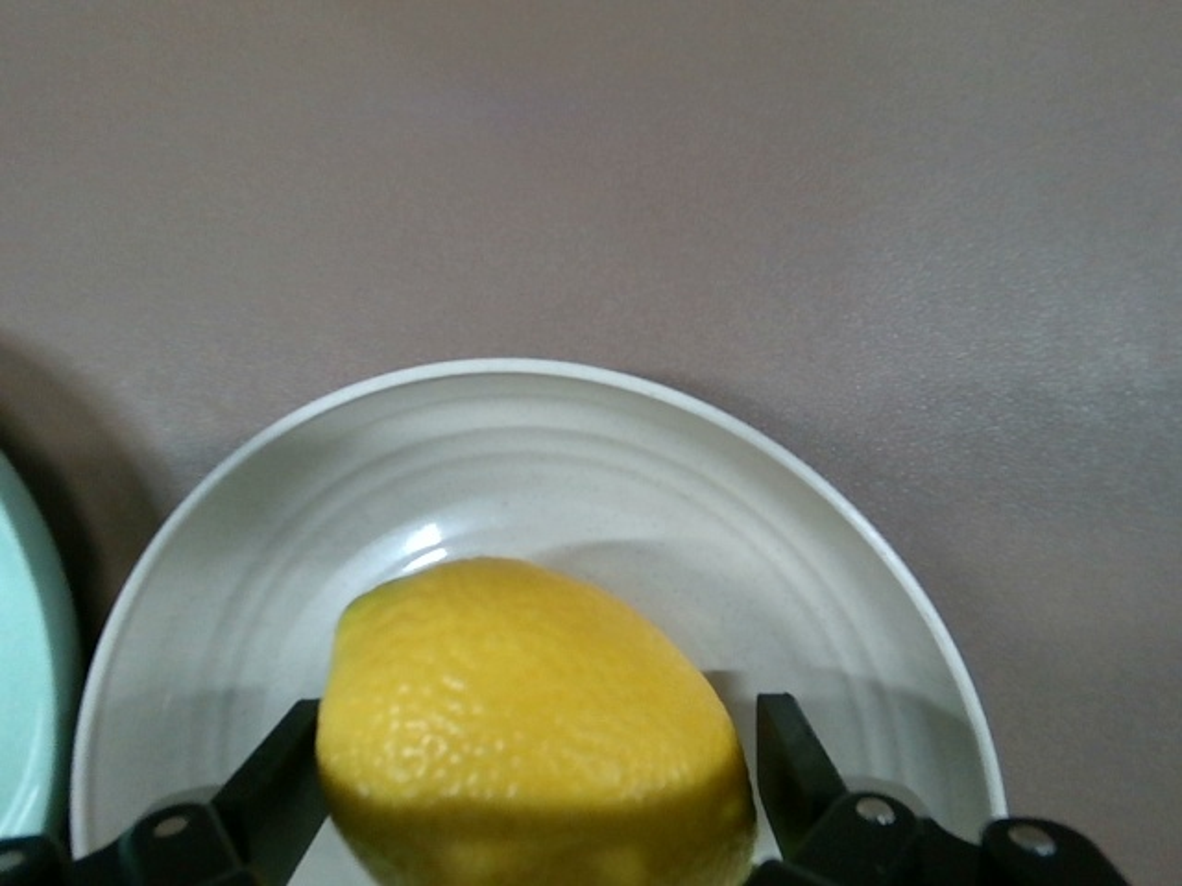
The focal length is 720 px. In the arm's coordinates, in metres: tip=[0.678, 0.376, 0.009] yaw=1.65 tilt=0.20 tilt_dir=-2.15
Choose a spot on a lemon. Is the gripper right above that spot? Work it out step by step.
Lemon: pixel (536, 730)
Going straight down, the gripper lands at: (548, 705)
Offset right in the picture: about 0.009 m
Offset up in the picture: about 0.014 m (measured in the arm's xy plane; from this camera angle, the point appears below the landing spot)
Picture right, in the arm's axes = (cos(yaw), sin(yaw)) = (cos(1.65), sin(1.65)) = (-0.079, 0.997)
Picture up, in the arm's axes = (-sin(yaw), cos(yaw)) = (-0.997, -0.079)
Move = offset right * picture right + offset up * picture up = 0.009 * (-0.079, 0.997) + 0.014 * (-0.997, -0.079) = (-0.015, 0.008) m
New position = tip + move = (0.678, 0.376) + (-0.015, 0.008) = (0.663, 0.384) m
Length of the move = sqrt((-0.015)^2 + 0.008^2) = 0.017 m
Lined up (within 0.02 m)? 0.017 < 0.02, so yes
